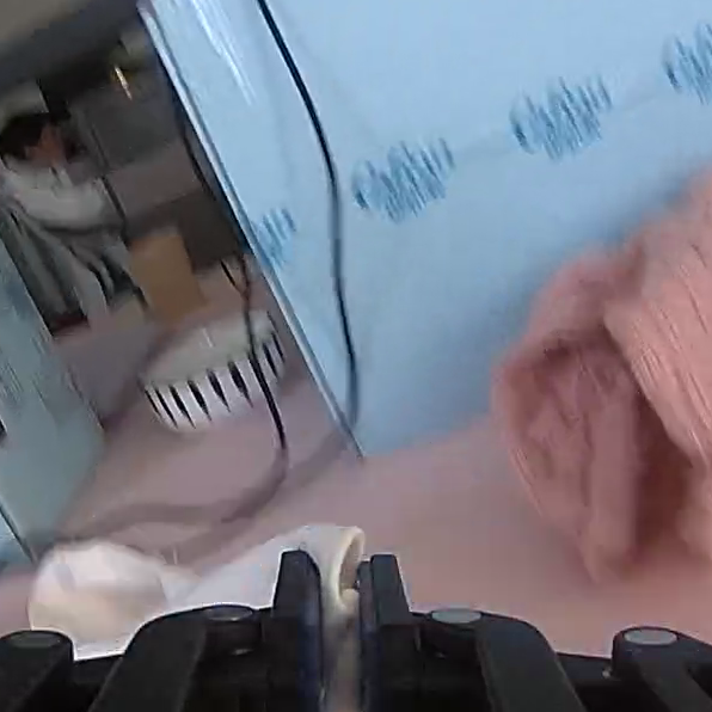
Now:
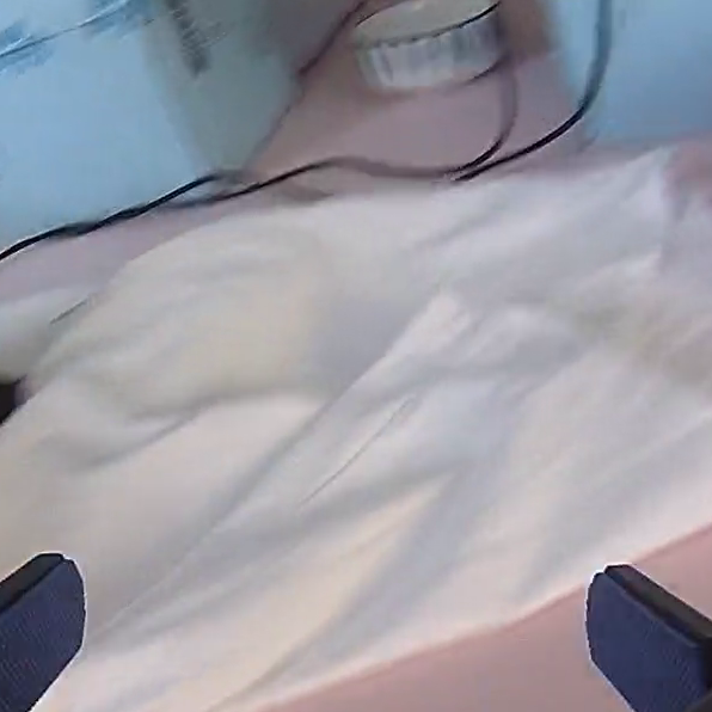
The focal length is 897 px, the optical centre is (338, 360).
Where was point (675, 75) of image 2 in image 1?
[427, 372]
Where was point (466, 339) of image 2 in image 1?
hidden
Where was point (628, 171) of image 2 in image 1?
[398, 475]
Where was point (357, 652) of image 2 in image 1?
out of view
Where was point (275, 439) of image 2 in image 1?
out of view
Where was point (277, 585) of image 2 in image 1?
out of view
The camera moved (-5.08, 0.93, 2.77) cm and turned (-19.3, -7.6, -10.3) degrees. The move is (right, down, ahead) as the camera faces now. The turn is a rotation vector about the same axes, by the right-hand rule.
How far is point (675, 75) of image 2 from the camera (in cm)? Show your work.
Same point in image 1: (427, 372)
Lens distortion: too large to triangulate
Depth by eye ≈ 42.0 cm
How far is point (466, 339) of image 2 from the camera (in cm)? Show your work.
Same point in image 1: hidden, so can't triangulate
Depth by eye ≈ 36.2 cm
